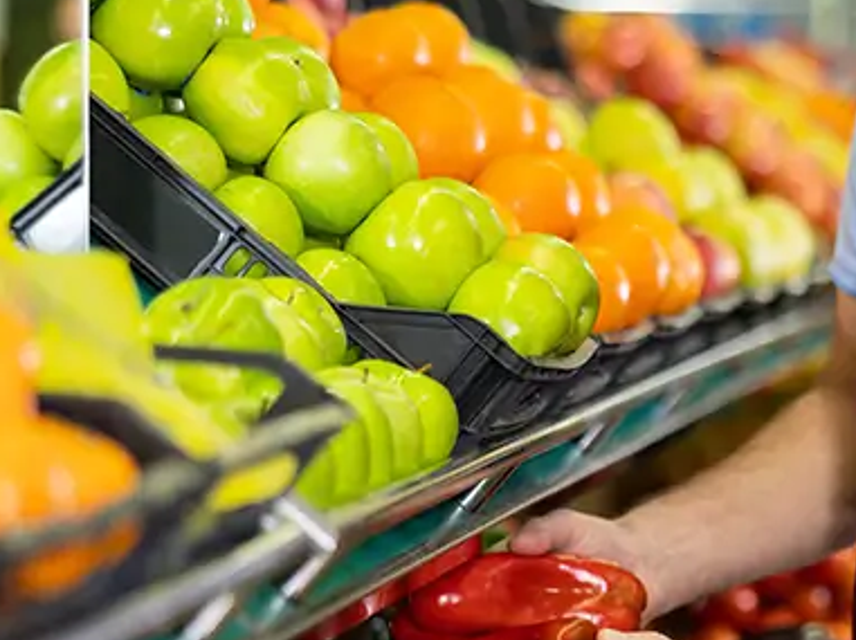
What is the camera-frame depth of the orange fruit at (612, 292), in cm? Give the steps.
Edges: (584, 238), (607, 333)
Physical span across the view ≈ 8.6 cm
Apparent span = sqrt((607 - 584)^2 + (333 - 238)^2) = 98 px
Focal length ≈ 2560 px
Depth = focal length * physical span / apparent span = 2560 * 8.6 / 98 = 224.7 cm
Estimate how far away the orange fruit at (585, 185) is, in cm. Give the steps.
Edges: (566, 148), (594, 222)
Physical span across the view ≈ 7.4 cm
Apparent span = sqrt((594 - 566)^2 + (222 - 148)^2) = 79 px
Depth = focal length * physical span / apparent span = 2560 * 7.4 / 79 = 239.8 cm
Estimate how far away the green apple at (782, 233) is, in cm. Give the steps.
Edges: (769, 194), (805, 281)
Physical span across the view ≈ 12.0 cm
Apparent span = sqrt((805 - 769)^2 + (281 - 194)^2) = 94 px
Depth = focal length * physical span / apparent span = 2560 * 12.0 / 94 = 326.8 cm
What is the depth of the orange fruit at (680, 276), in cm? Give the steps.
Edges: (679, 226), (676, 314)
Physical span across the view ≈ 8.4 cm
Apparent span = sqrt((679 - 676)^2 + (314 - 226)^2) = 88 px
Depth = focal length * physical span / apparent span = 2560 * 8.4 / 88 = 244.4 cm
